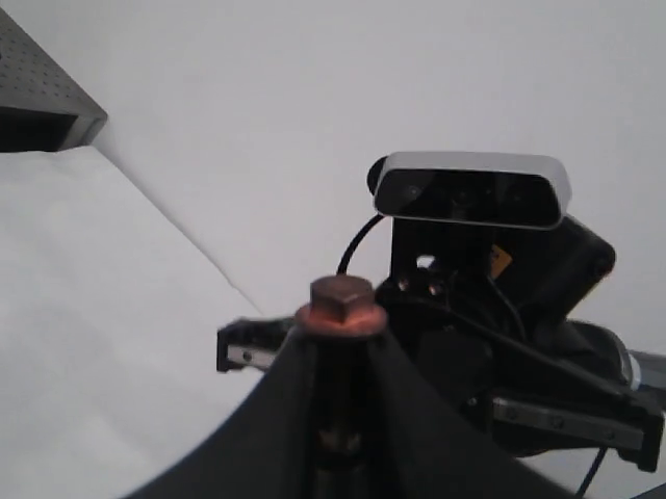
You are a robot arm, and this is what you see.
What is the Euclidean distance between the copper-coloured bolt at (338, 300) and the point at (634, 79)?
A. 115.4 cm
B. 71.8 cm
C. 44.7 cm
B
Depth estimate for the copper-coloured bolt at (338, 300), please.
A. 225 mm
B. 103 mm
B
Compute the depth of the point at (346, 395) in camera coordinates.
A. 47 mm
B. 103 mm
B
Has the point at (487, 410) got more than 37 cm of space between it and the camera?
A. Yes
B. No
B
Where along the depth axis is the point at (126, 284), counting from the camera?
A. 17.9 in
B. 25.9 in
B
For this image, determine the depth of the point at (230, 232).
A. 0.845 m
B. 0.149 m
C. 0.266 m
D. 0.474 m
A
